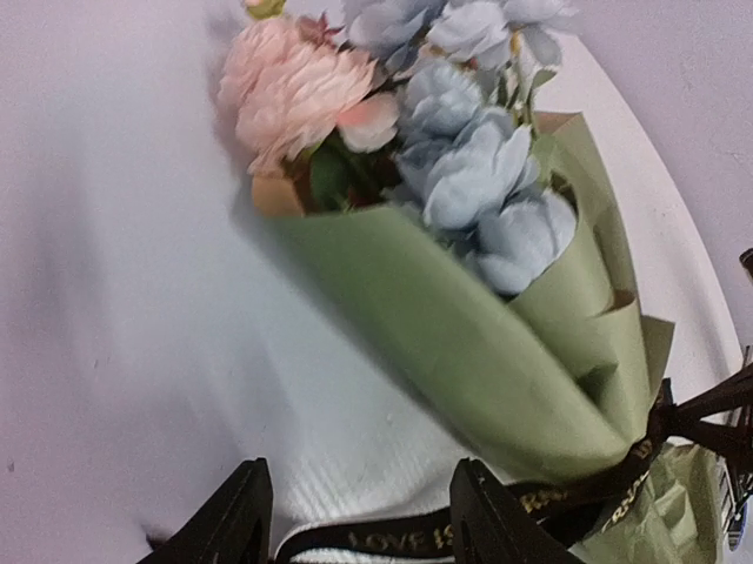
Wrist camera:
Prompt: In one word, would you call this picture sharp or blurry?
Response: Blurry

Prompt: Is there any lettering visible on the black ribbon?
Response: Yes, there is.

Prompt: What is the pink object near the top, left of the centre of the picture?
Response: It is a pink, many-petalled flower.

Prompt: Sideways and up-down adjustment to point the claw at the flowers at <388, 118>? A rough figure will do. Don't use digits.
Response: Right by nine millimetres, up by seventy-eight millimetres

